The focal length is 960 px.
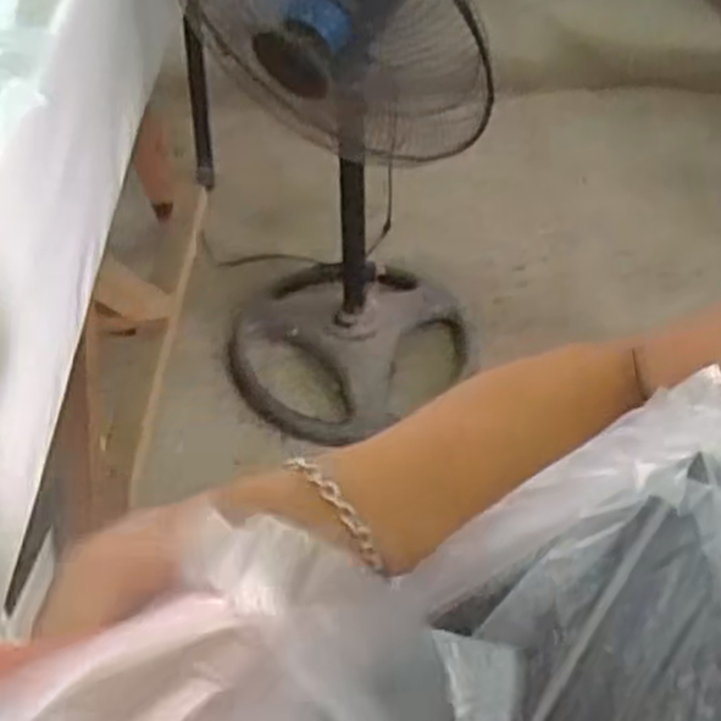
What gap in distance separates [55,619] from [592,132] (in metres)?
1.74

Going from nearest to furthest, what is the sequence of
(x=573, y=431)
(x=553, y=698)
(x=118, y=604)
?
(x=118, y=604)
(x=553, y=698)
(x=573, y=431)

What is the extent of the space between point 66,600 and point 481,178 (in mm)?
1526

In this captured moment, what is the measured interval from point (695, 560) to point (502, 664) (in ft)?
0.20

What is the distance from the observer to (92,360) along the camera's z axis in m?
1.21

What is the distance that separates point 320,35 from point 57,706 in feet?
2.86

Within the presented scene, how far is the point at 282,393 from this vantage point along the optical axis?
1456 mm

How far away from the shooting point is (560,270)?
1.60 meters

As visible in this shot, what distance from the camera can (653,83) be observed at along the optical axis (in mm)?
1932

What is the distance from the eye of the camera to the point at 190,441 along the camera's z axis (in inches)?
52.73

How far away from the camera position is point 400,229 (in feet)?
5.21

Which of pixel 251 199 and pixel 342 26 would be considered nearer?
pixel 342 26

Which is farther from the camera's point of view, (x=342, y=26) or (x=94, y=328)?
(x=94, y=328)

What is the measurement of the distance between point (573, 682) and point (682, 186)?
5.228 feet

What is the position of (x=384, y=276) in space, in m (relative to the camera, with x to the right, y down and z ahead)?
(0.038, -0.133, 1.498)

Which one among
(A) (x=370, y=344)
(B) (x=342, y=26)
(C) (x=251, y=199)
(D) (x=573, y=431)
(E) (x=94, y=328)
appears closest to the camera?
(D) (x=573, y=431)

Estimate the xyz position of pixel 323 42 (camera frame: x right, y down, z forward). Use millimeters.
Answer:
(-38, -334, 981)

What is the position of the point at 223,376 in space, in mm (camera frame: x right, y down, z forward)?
(-204, 22, 1440)

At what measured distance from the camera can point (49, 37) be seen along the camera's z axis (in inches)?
25.98

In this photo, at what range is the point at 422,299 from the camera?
1.50 m

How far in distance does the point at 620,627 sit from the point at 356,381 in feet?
3.92

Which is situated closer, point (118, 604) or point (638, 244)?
point (118, 604)

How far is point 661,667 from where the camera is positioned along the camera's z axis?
0.27 m
